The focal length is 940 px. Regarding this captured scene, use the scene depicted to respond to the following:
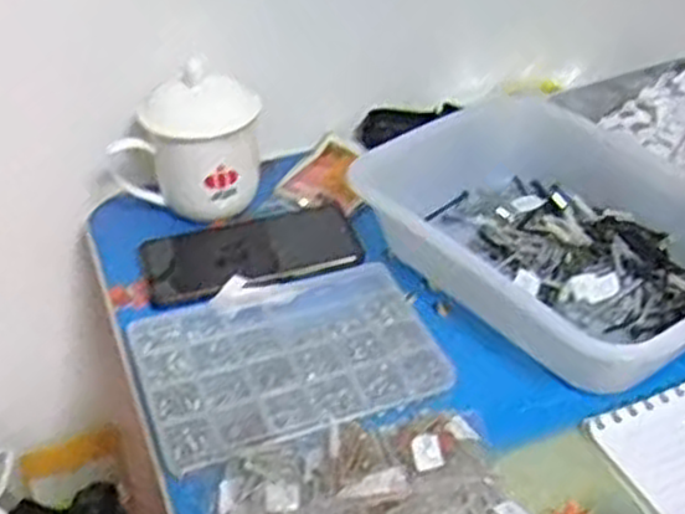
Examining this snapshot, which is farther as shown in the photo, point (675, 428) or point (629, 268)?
point (629, 268)

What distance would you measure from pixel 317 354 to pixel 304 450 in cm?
8.7

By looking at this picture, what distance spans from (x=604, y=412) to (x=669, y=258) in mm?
168

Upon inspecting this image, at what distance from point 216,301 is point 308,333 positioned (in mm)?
75

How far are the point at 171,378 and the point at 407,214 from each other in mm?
197

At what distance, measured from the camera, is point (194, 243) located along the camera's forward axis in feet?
2.641

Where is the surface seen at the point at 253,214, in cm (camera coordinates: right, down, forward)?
(-7.5, -3.6, 79.4)

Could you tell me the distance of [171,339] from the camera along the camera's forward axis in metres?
0.644

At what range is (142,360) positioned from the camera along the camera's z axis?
2.058 feet

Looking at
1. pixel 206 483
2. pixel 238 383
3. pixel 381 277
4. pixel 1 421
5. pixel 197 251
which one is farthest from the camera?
pixel 1 421

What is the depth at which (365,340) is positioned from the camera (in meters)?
0.645

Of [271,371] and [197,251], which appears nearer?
[271,371]

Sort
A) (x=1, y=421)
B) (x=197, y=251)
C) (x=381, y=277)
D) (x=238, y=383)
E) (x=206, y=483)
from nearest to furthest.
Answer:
(x=206, y=483) < (x=238, y=383) < (x=381, y=277) < (x=197, y=251) < (x=1, y=421)

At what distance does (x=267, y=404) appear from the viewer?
23.86 inches

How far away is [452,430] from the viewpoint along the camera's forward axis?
575mm

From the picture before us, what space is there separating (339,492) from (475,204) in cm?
33.3

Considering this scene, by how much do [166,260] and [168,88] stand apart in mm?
174

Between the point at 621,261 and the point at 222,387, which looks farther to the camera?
the point at 621,261

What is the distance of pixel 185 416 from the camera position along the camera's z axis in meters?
0.593

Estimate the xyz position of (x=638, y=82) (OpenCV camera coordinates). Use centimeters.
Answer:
(28.6, -16.9, 89.6)

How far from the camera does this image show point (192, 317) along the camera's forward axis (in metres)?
0.665

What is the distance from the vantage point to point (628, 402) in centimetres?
60.1

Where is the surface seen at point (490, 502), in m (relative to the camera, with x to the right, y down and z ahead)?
(0.085, 0.140, 0.533)
